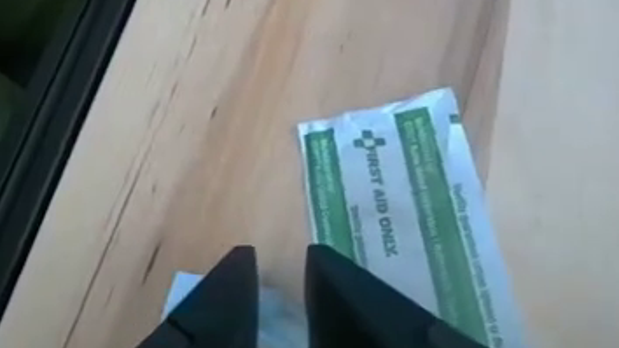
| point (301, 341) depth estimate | 10.1 cm. |
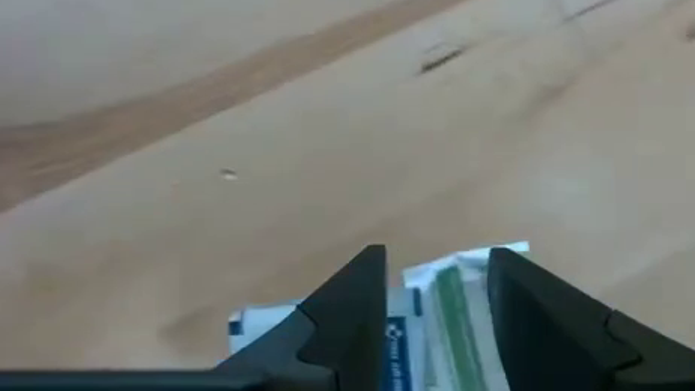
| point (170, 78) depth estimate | 13.2 cm. |
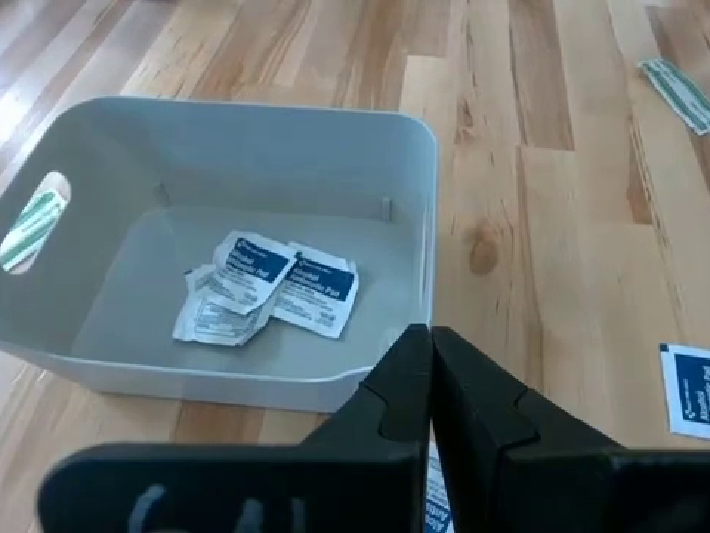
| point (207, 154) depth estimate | 28.4 cm. |
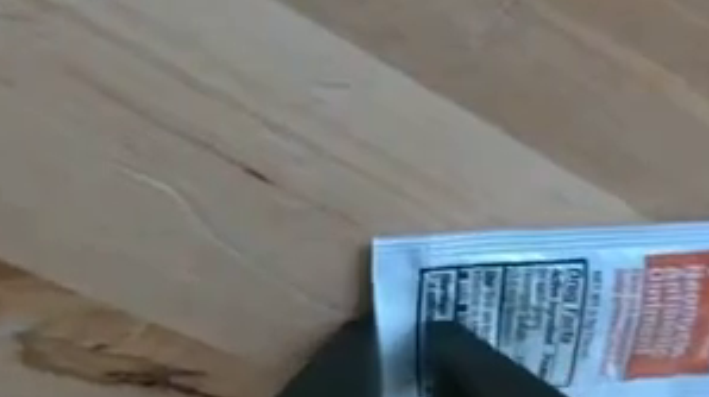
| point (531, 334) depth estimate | 9.3 cm. |
